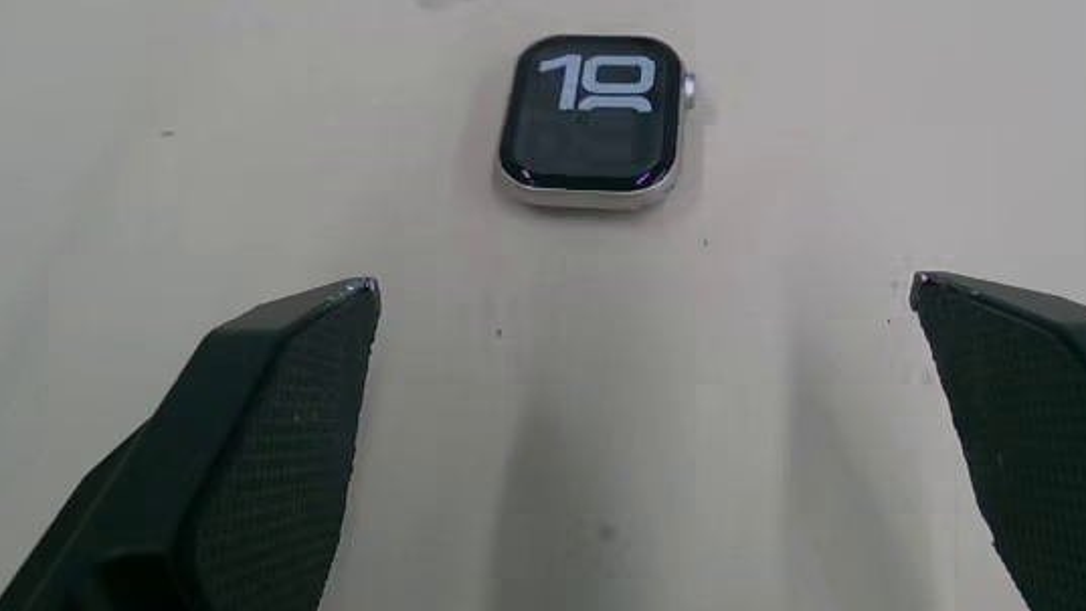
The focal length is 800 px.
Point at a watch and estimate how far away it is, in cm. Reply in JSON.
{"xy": [599, 106], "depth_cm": 15.7}
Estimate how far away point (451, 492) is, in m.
0.13
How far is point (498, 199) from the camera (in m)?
0.16
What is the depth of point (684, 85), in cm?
16.2
